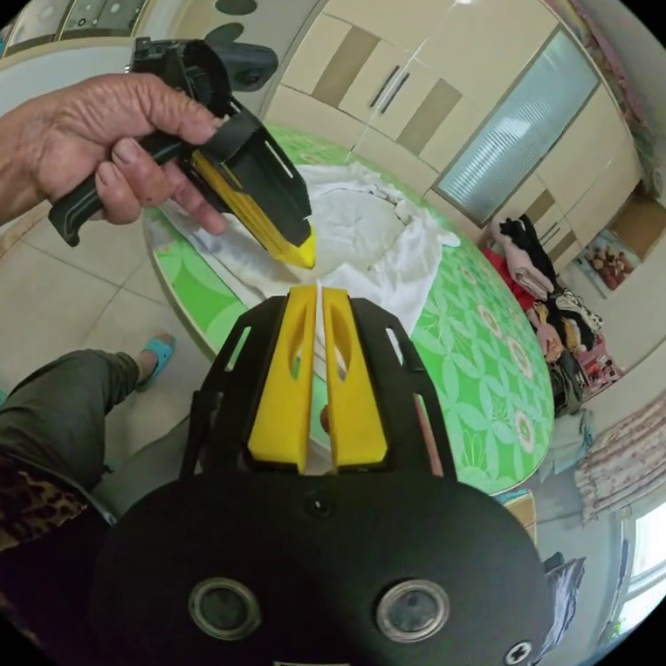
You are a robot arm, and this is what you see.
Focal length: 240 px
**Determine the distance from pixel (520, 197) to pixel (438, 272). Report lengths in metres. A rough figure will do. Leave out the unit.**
1.47

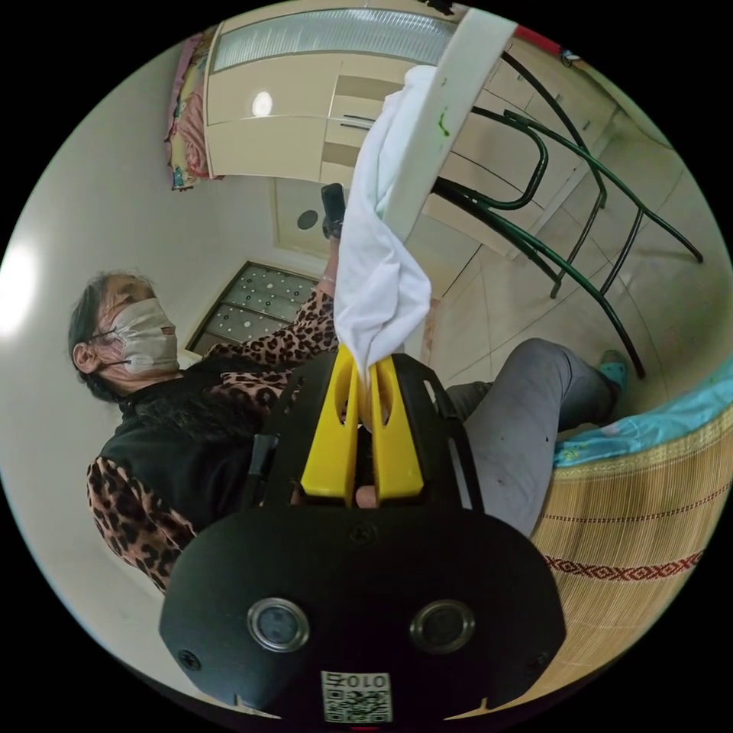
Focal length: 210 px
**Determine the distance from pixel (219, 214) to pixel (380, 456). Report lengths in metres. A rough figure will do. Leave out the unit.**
3.42

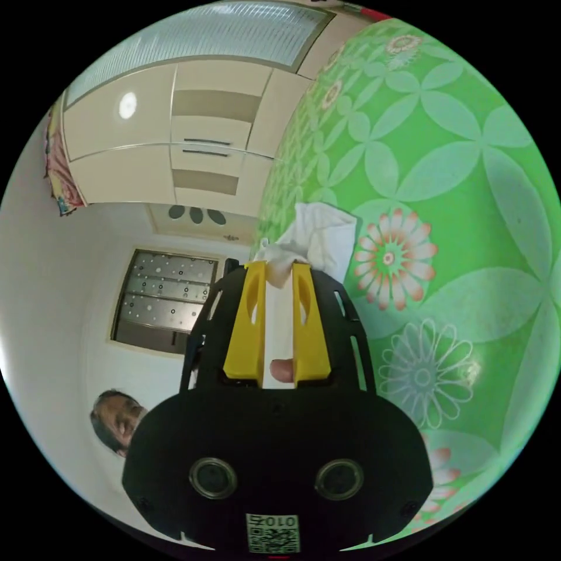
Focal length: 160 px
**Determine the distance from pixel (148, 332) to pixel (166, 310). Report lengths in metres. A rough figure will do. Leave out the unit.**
0.40

